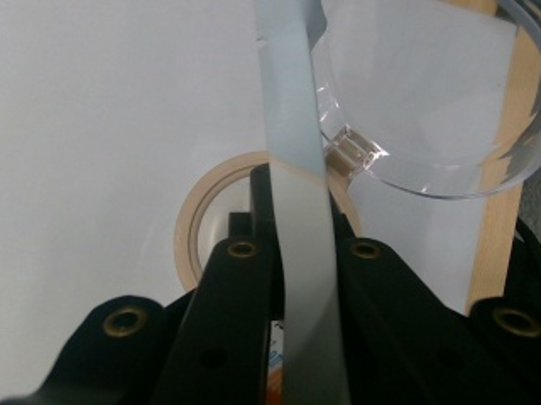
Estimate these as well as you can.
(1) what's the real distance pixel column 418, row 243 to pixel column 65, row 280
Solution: 23.8 cm.
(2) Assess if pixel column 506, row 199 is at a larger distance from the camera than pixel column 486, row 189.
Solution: Yes.
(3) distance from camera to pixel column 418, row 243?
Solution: 25.7 cm.
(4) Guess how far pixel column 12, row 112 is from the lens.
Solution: 24.7 cm.
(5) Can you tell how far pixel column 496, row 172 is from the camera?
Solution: 11.3 cm.
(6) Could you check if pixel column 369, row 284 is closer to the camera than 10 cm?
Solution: Yes.
